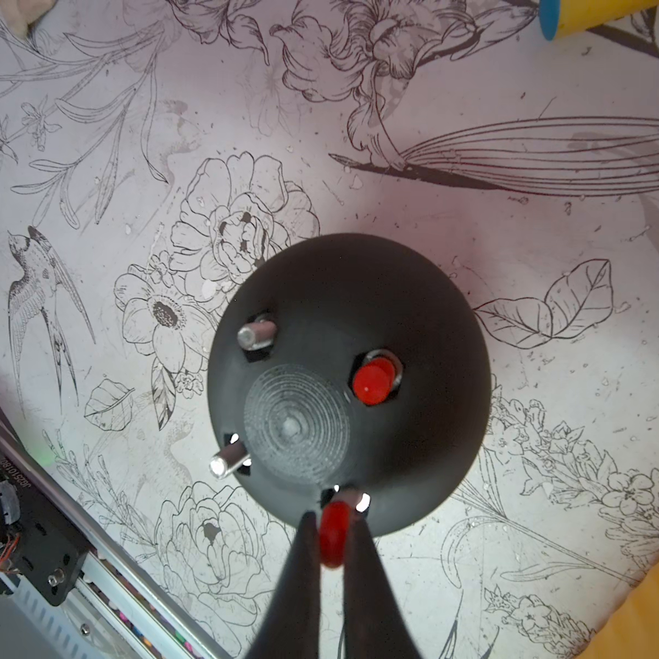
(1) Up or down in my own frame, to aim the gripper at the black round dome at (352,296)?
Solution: In the tool frame, the vertical direction toward the black round dome at (352,296) is up.
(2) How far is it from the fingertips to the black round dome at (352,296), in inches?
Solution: Around 2.5 inches to the black round dome at (352,296).
